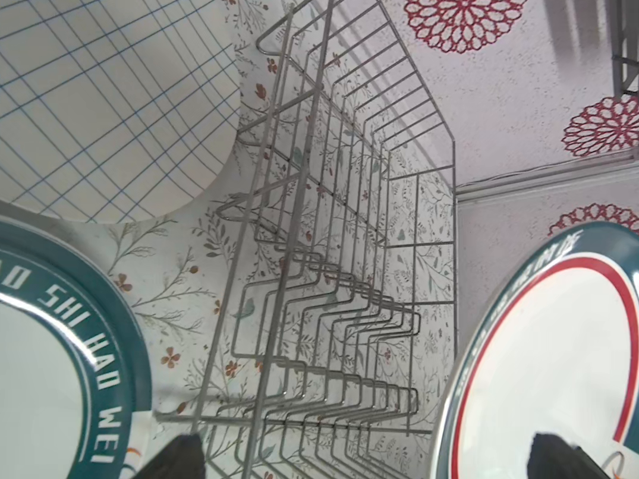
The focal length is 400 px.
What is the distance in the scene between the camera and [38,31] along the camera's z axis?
267mm

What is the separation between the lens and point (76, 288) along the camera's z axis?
24.4 centimetres

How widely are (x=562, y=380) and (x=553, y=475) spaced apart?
5.70 inches

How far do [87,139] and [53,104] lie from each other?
0.026 metres

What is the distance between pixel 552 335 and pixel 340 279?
284 mm

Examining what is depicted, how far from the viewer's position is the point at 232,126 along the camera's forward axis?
1.218ft

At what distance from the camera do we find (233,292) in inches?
14.45

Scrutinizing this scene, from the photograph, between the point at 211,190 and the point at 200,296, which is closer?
the point at 200,296

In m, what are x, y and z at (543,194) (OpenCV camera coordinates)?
(0.512, -0.098, 0.853)

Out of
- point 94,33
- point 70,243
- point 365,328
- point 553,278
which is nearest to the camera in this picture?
point 553,278

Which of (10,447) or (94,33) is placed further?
(94,33)

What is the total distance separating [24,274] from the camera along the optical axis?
22.9cm

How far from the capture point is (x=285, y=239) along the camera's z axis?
427mm

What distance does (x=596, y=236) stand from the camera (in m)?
0.172

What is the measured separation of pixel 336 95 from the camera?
539 millimetres

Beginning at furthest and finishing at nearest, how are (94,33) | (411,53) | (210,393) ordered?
(411,53) → (210,393) → (94,33)

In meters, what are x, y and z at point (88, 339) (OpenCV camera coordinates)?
(-0.131, 0.053, 0.250)

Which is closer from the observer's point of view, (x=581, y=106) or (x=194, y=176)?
(x=194, y=176)

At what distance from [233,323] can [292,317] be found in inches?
3.03

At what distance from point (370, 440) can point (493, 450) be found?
1.134 feet

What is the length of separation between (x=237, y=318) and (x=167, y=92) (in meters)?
0.184

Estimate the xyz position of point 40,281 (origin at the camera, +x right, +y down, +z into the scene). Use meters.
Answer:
(-0.147, 0.021, 0.234)

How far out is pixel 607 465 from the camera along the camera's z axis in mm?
199
